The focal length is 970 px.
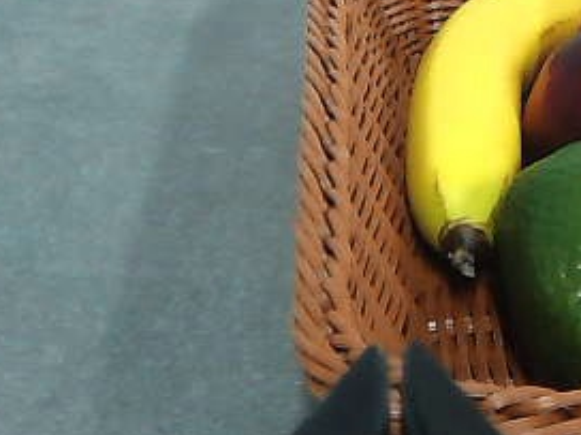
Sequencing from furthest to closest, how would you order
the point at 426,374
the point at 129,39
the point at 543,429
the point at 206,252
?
the point at 129,39 → the point at 206,252 → the point at 543,429 → the point at 426,374

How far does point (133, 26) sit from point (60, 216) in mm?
147

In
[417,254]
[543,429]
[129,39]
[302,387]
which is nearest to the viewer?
[543,429]

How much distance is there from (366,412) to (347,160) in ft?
0.52

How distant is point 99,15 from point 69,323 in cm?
21.1

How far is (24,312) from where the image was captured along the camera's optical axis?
1.007 ft

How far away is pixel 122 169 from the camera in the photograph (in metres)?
0.37

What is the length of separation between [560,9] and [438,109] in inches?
3.57

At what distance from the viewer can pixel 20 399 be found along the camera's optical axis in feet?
0.92

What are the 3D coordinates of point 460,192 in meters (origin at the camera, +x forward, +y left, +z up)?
(0.285, -0.050, 0.007)

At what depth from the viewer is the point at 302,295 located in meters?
0.23

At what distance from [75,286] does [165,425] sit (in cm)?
6.6

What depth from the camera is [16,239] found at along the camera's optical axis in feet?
1.10

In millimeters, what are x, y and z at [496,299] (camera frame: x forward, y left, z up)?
(293, -63, -25)

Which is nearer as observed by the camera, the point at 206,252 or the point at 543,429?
the point at 543,429

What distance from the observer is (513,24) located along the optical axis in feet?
1.14

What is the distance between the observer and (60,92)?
16.21 inches

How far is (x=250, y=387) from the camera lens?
0.919ft

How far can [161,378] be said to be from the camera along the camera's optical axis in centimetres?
28.4

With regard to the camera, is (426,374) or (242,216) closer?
(426,374)

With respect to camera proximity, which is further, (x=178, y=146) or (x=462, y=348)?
(x=178, y=146)

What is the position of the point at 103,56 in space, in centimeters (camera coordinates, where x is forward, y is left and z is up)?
(43.7, 8.2, 7.2)
